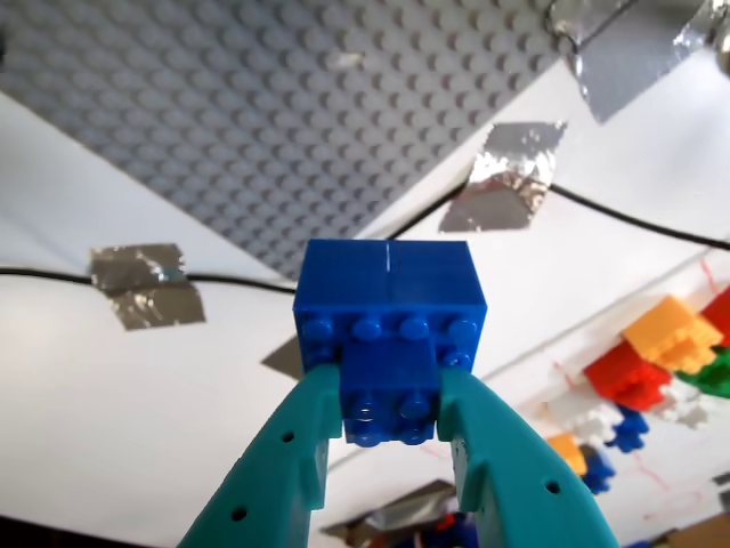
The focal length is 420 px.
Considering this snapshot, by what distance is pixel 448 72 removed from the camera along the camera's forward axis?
139mm

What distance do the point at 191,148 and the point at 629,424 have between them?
32.8 centimetres

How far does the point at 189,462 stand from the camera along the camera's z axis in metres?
0.269

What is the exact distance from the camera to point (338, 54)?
133mm

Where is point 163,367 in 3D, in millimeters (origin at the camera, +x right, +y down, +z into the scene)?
(-89, 31, 202)

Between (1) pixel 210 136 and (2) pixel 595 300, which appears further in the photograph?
(2) pixel 595 300

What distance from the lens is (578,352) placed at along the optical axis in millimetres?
258

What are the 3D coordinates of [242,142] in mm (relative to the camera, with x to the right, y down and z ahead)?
(-37, -53, 144)

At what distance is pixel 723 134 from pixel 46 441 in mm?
363

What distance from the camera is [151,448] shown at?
0.829 ft

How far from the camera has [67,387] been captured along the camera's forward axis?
20.5cm

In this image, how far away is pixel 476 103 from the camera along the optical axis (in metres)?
0.148

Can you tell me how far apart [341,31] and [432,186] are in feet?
0.208

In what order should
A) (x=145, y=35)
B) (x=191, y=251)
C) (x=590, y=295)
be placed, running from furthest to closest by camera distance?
1. (x=590, y=295)
2. (x=191, y=251)
3. (x=145, y=35)

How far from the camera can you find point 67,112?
0.132 metres

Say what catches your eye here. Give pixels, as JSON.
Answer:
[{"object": "blue brick", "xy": [387, 314]}]

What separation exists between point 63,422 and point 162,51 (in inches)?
7.60

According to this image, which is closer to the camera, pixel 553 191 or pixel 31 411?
pixel 553 191
